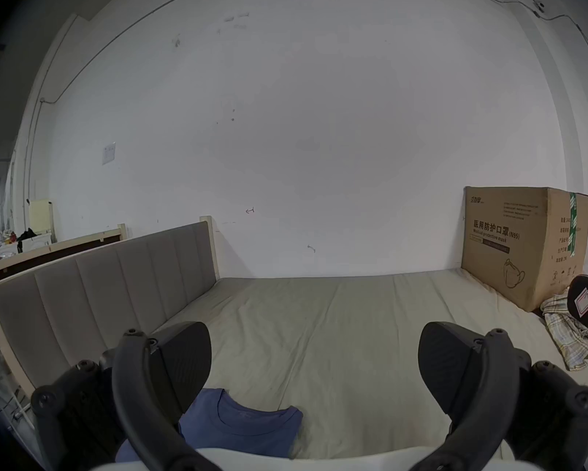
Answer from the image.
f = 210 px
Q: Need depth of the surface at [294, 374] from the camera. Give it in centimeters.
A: 46.4 centimeters
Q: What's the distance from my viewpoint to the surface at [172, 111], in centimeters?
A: 111.0 centimeters
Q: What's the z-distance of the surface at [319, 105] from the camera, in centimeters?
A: 96.6 centimeters
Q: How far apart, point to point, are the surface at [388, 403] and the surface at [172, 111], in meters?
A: 1.778 meters
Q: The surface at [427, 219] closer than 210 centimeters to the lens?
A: Yes
